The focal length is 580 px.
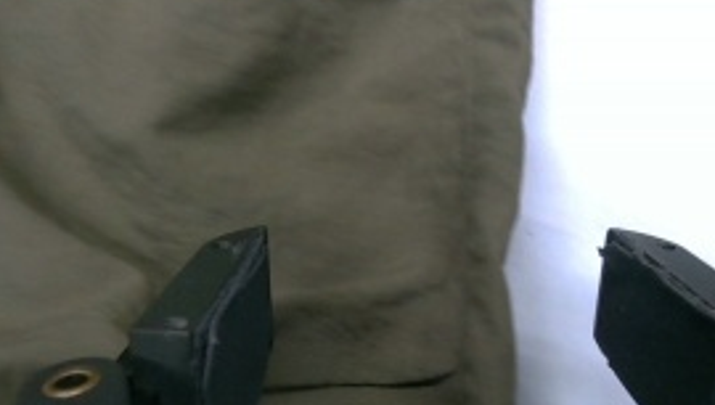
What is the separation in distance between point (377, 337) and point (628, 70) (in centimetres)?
10.8

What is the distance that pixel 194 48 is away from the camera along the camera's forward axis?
148mm

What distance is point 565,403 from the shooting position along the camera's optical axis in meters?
0.136

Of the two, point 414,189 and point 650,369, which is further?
point 414,189

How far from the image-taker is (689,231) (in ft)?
0.482

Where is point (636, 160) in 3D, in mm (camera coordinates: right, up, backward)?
(77, 12, -155)

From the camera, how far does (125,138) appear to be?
14.5 cm

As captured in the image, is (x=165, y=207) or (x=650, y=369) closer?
(x=650, y=369)

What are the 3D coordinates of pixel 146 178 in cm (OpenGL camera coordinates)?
(-5.2, 0.6, -14.5)

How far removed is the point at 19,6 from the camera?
0.165 m

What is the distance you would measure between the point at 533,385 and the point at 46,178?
0.436 ft

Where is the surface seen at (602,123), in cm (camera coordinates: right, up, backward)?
(6.9, 2.2, -15.9)

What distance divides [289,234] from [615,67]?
106 mm

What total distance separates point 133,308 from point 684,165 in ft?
0.481

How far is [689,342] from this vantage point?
0.237 feet

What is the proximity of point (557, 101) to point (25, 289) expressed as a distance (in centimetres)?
14.4

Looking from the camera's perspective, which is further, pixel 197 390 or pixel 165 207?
pixel 165 207

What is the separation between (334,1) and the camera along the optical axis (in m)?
0.160

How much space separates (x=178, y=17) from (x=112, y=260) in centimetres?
6.4

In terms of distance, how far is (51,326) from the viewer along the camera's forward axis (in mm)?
129

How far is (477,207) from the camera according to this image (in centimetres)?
13.5
